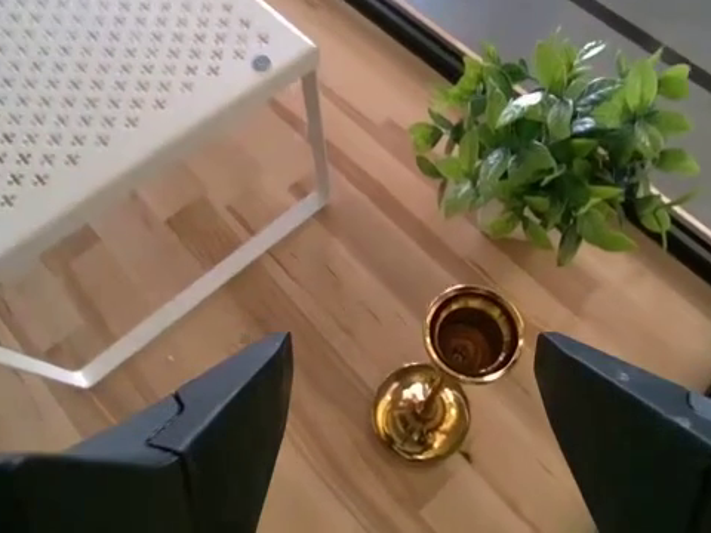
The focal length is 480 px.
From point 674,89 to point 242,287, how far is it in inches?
12.04

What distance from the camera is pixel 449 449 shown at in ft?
1.004

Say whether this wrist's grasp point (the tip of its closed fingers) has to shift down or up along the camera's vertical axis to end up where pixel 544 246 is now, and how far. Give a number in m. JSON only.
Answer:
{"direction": "up", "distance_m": 0.029}

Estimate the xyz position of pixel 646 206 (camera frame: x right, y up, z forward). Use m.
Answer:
(0.168, 0.035, 0.268)

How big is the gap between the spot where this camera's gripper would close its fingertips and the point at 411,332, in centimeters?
24.4

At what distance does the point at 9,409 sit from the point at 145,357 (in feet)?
0.308

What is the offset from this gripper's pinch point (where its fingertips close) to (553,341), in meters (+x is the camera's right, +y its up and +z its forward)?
(0.025, 0.003, -0.012)

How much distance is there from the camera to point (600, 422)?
0.260 ft

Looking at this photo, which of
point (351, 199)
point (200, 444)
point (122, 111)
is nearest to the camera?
point (200, 444)

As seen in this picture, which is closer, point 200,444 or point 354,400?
point 200,444

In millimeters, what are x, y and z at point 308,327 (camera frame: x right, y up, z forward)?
(-33, -45, 353)

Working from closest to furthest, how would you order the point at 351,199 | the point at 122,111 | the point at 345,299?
1. the point at 122,111
2. the point at 345,299
3. the point at 351,199

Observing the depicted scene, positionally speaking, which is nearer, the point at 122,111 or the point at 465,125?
the point at 122,111

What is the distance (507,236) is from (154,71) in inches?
10.62

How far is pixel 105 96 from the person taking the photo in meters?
0.241

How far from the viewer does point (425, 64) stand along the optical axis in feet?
1.478

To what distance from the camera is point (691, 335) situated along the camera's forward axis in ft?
1.127

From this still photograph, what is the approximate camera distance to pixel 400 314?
0.355 m

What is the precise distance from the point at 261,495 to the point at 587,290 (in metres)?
0.336

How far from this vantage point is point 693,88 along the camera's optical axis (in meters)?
1.485

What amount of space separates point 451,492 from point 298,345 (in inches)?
5.59

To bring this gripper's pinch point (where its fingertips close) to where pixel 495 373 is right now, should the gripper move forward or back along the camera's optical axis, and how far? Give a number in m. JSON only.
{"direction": "forward", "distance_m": 0.040}

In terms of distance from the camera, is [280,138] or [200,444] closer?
[200,444]

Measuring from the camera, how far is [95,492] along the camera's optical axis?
0.043 m

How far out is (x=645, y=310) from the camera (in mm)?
352

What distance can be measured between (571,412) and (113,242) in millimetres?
376

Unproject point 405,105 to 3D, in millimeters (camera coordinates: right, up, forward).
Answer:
(45, 146, 432)
